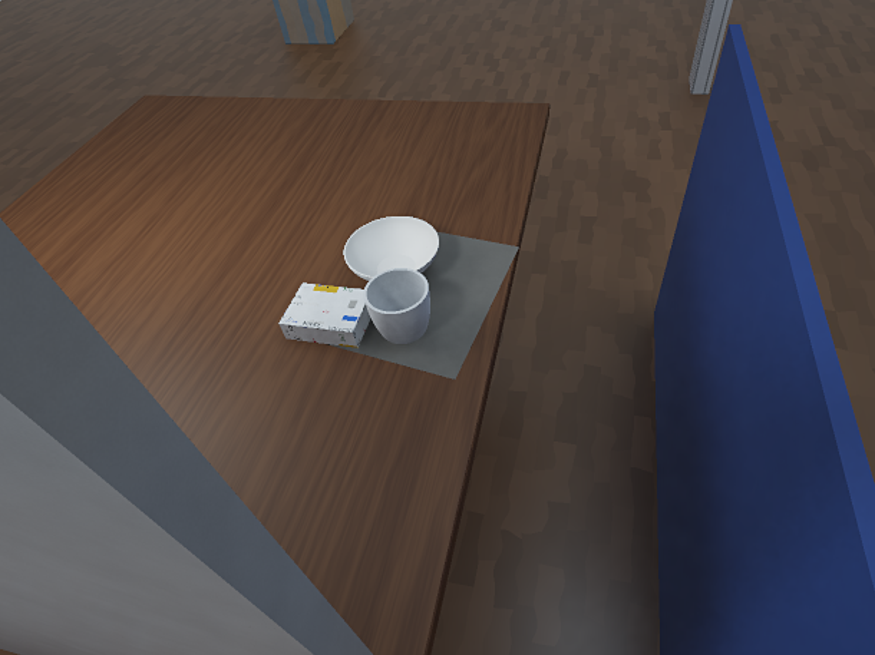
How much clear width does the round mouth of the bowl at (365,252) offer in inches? Roughly 5.7 inches.
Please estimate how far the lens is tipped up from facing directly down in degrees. Roughly 42 deg.
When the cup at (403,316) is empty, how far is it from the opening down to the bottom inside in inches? Roughly 2.8 inches.
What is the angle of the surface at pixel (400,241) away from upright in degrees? Roughly 51 deg.
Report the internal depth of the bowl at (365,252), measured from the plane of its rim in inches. Roughly 1.8 inches.
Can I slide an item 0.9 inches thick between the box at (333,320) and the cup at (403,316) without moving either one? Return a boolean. False
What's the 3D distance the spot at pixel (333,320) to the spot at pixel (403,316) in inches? Roughly 4.6 inches.
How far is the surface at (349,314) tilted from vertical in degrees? Roughly 90 deg.
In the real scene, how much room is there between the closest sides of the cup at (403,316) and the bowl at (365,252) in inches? Roughly 0.4 inches.
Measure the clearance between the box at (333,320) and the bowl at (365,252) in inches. Roughly 0.6 inches.
